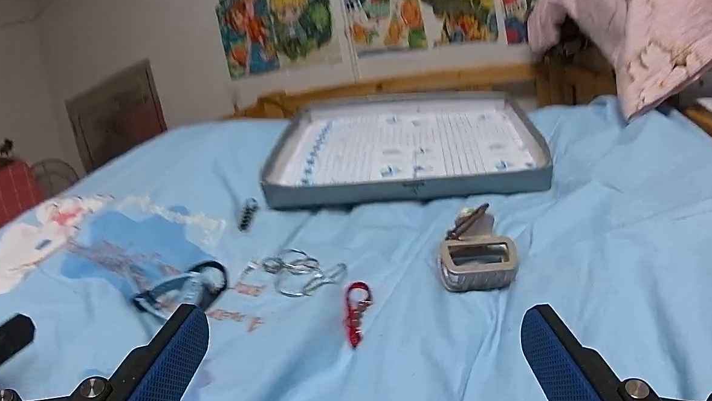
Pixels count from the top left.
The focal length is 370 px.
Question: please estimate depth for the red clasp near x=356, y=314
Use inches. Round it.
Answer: Looks like 11in.

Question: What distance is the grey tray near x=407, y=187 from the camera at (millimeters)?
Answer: 405mm, roughly.

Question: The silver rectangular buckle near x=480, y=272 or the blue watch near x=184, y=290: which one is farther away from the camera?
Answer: Probably the blue watch.

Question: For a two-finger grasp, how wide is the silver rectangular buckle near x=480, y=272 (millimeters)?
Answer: Approximately 43mm.

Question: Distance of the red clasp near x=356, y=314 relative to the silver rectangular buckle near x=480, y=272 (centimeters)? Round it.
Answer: Approximately 10cm.

